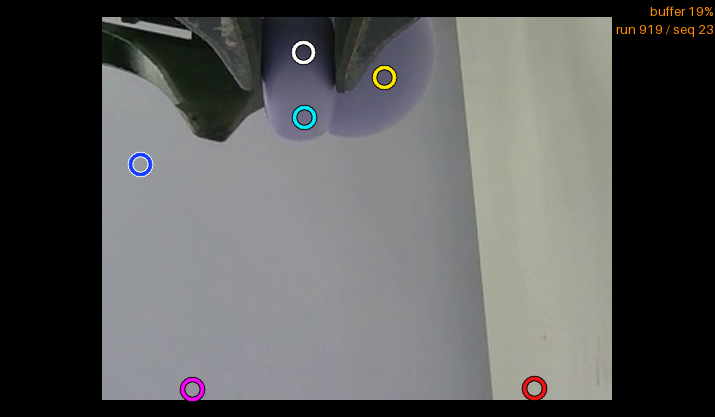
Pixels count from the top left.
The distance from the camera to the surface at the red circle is 566 mm.
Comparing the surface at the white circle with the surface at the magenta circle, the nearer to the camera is the surface at the white circle.
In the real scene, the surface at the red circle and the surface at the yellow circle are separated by 488 mm, point to point.
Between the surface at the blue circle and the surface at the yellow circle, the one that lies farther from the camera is the surface at the blue circle.
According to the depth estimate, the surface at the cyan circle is 146 mm from the camera.
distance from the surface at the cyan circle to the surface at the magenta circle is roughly 682 mm
